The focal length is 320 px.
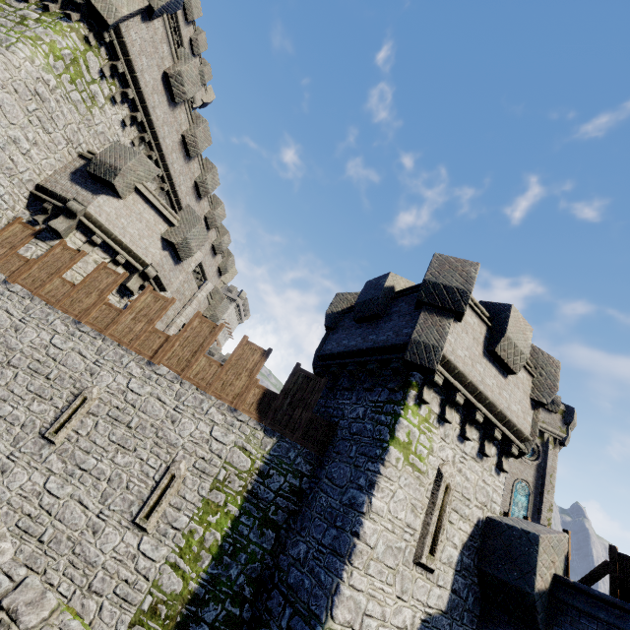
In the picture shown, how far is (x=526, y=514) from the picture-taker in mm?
26875

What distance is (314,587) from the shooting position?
21.9 feet

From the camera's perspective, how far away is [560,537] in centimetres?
807

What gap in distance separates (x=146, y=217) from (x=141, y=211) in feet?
0.94

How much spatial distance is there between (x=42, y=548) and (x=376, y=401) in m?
9.06

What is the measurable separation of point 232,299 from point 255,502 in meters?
63.7

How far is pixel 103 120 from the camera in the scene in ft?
44.3

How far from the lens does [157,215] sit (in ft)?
45.6

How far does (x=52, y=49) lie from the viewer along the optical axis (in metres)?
10.9

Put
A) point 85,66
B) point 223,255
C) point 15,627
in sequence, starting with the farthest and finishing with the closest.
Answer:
point 223,255
point 85,66
point 15,627

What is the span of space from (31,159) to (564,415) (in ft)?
140

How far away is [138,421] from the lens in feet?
30.1

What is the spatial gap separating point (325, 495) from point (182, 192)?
18.6m

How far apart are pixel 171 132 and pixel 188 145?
1.18 m

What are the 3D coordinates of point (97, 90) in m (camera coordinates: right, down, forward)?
(-8.79, -9.10, 12.75)

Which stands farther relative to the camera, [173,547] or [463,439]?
[463,439]

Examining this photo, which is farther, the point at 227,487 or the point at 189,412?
the point at 189,412

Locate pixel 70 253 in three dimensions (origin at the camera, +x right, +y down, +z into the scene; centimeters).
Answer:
(-895, -225, 1153)

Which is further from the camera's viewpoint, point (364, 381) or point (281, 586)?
point (364, 381)

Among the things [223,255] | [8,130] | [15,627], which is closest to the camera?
[15,627]

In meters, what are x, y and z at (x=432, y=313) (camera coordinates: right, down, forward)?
(3.36, -0.04, 9.01)

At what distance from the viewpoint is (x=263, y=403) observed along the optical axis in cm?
977

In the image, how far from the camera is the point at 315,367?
40.7 feet
